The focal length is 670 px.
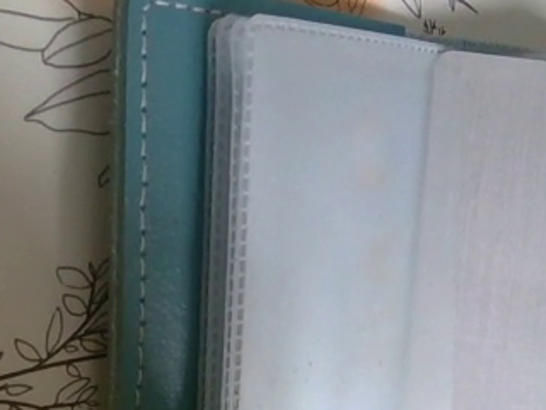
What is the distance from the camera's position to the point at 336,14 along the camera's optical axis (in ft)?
0.356

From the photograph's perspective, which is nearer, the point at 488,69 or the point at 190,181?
the point at 190,181

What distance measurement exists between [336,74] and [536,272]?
5.4 centimetres

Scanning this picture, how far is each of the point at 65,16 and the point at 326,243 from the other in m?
0.047

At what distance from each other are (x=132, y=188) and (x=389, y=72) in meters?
0.043

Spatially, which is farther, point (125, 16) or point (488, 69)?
point (488, 69)

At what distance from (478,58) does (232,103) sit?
47 millimetres

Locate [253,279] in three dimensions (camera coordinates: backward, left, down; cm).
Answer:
(-9.1, 0.3, 1.0)

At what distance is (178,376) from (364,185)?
3.9 centimetres

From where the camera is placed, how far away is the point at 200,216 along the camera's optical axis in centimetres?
8.9

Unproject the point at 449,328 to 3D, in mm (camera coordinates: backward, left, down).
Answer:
(-116, -29, 21)

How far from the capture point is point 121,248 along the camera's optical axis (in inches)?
3.27

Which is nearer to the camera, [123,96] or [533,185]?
[123,96]

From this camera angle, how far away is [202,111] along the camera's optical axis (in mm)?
88

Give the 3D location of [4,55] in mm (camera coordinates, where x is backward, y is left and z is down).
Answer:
(-76, 31, -18)

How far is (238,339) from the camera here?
0.294ft

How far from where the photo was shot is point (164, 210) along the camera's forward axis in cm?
8.6

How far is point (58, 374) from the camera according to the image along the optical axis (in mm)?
82

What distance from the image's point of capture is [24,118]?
78 millimetres

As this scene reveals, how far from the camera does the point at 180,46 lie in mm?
86
